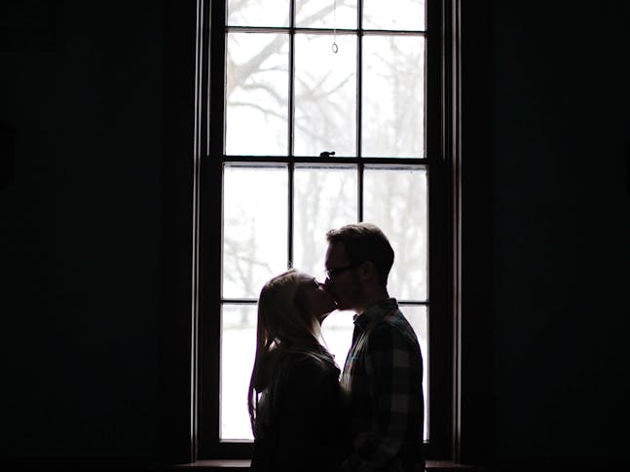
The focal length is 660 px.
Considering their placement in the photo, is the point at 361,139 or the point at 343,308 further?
the point at 361,139

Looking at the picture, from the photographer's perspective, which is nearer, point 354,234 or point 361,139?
point 354,234

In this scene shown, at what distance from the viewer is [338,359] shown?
2.84 metres

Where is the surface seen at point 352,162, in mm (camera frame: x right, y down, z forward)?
(163, -317, 2842)

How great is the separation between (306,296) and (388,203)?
35.4 inches

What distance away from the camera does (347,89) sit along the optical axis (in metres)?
2.89

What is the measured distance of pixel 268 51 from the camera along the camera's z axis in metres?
2.89

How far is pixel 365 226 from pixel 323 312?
1.04ft

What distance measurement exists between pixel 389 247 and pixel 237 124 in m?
1.13

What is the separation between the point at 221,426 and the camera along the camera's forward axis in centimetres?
281

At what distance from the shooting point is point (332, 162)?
2.84m

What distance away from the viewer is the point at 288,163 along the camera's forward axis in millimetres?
2848

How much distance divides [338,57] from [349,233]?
1180 millimetres

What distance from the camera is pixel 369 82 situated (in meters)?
2.90

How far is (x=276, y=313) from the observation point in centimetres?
206

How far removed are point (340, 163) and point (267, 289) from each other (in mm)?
914

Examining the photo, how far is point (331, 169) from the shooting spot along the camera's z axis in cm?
287

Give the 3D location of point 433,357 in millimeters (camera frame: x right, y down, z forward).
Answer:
(501, 513, 2796)

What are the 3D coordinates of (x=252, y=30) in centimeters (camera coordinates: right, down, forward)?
(-27, -90, 289)

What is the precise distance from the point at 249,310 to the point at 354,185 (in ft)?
2.31
